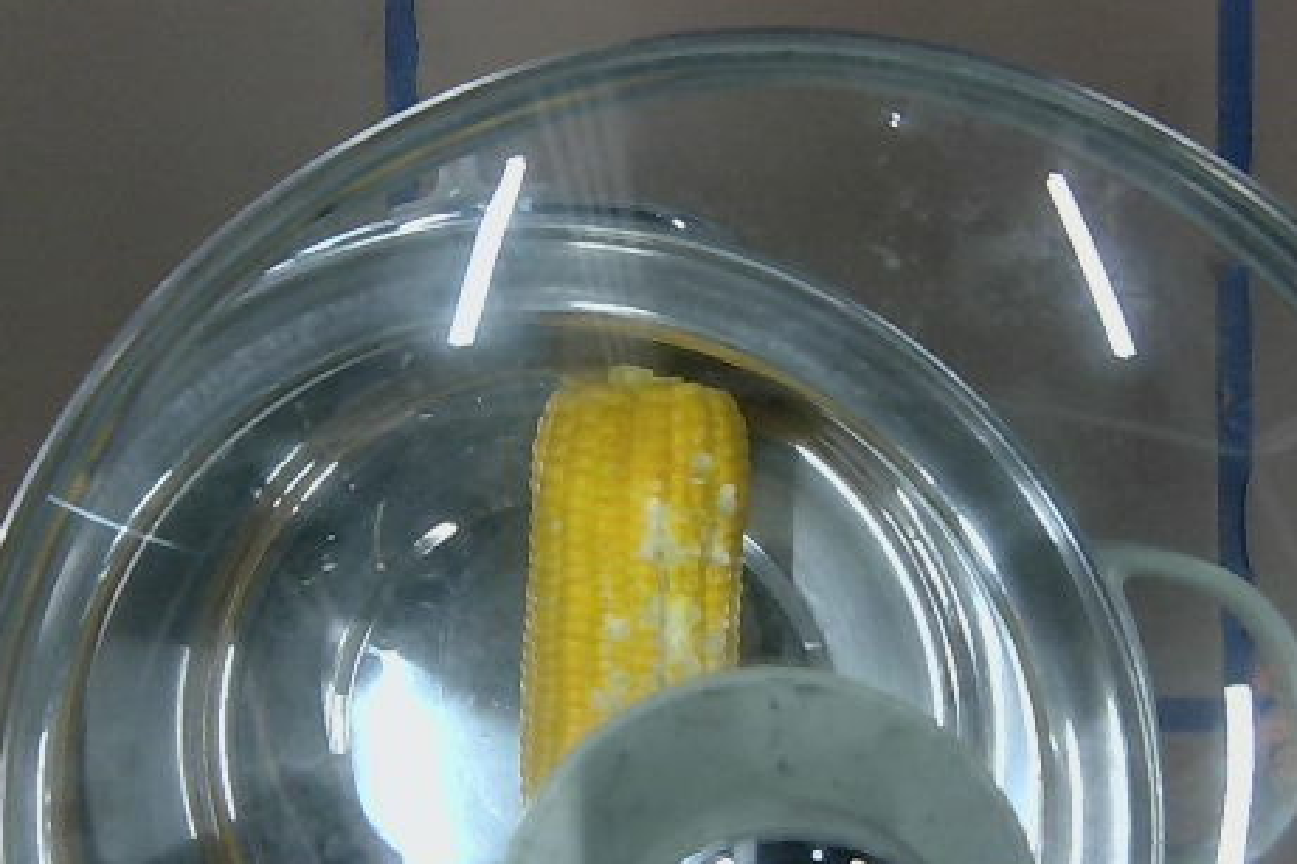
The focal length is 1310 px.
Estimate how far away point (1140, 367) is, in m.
0.364
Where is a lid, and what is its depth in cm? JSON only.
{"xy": [1115, 485], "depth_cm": 37.8}
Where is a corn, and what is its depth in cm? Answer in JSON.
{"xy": [640, 457], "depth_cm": 29.0}
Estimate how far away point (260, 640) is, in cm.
25.9
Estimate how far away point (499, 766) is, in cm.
31.0
